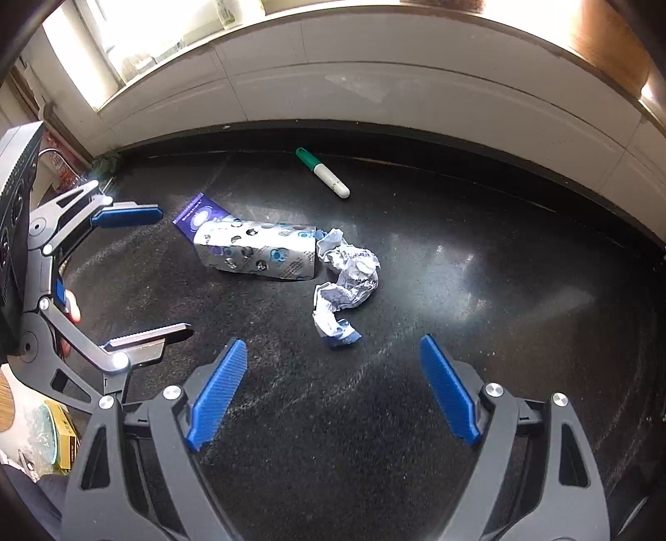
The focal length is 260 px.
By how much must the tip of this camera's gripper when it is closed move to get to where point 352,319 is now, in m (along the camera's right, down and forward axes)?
(0.012, 0.000, 0.067)

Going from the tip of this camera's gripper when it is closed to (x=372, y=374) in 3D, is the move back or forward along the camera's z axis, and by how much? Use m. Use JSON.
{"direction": "forward", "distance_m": 0.047}

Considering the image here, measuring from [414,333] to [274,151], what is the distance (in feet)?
0.897

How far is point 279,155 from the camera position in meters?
0.296

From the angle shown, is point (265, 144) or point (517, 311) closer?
point (517, 311)

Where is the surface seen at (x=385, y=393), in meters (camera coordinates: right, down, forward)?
(0.036, 0.088, 0.168)

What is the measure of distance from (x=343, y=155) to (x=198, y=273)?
20.7cm

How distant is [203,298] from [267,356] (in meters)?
0.092

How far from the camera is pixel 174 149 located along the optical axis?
354 millimetres

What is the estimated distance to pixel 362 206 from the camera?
0.240 m

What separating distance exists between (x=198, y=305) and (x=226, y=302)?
34 millimetres

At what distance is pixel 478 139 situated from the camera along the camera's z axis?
19.8 centimetres

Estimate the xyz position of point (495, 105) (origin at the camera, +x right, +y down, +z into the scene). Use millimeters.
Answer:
(142, -148, 155)

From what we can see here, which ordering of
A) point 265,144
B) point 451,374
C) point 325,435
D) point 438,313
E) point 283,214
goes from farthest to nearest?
point 265,144 > point 283,214 > point 438,313 > point 325,435 > point 451,374

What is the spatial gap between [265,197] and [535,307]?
11.53 inches

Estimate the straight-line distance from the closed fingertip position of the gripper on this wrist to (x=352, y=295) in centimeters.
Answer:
5.9

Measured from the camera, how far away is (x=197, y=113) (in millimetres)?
283

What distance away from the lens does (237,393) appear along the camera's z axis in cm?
18.3

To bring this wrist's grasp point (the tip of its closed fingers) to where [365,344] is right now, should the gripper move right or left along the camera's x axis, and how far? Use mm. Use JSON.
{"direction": "right", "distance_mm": 21}

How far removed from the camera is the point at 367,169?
261mm

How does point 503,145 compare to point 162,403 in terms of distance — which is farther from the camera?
point 503,145

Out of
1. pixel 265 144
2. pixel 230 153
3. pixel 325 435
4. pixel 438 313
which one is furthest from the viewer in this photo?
pixel 230 153

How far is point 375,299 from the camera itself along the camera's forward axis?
200 millimetres

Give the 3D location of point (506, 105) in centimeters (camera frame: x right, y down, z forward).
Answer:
(15.1, -14.7, 15.0)

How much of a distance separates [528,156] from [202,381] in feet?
1.006

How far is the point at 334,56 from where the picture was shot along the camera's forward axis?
0.565 ft

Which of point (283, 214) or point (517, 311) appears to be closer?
point (517, 311)
